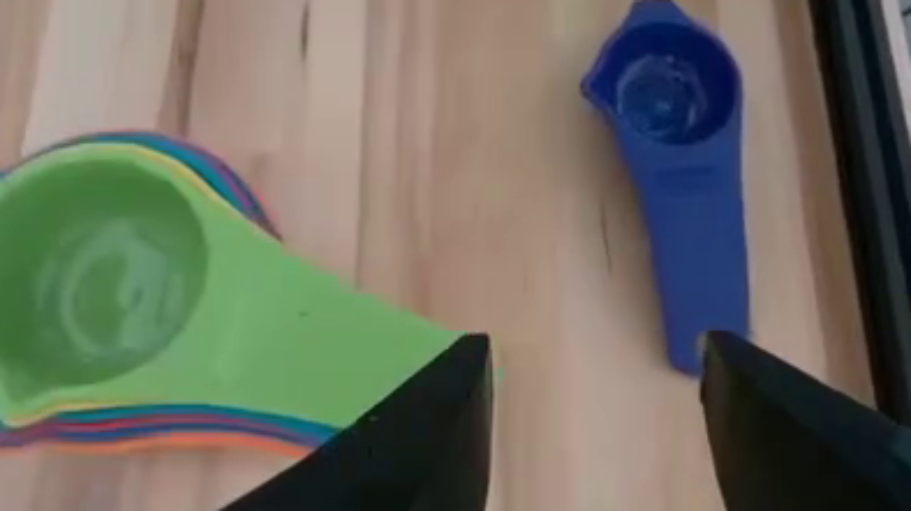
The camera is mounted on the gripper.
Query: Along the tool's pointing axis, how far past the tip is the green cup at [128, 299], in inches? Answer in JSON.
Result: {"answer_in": 3.4}
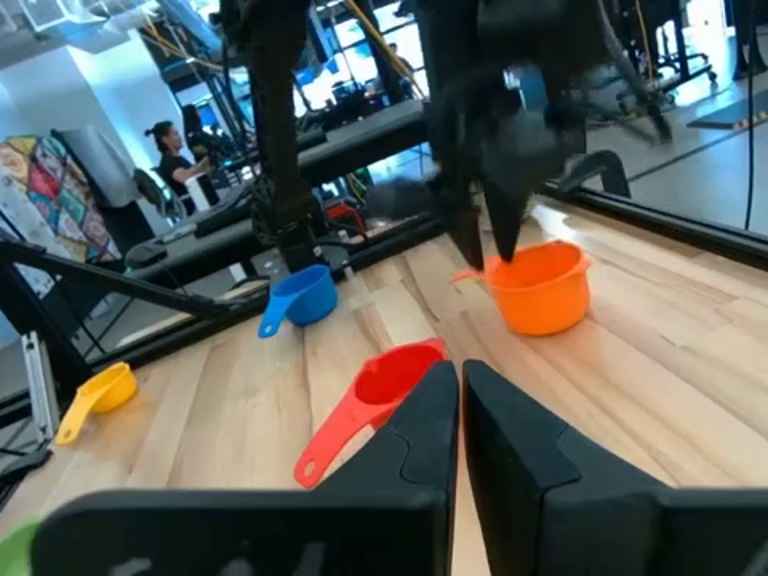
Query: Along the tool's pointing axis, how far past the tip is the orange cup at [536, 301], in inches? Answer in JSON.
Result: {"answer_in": 11.7}
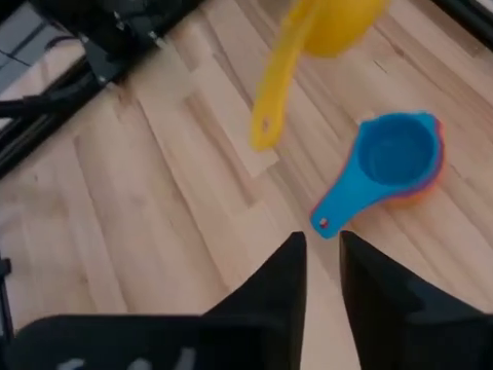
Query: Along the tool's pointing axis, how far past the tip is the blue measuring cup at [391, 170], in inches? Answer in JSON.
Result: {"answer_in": 8.4}
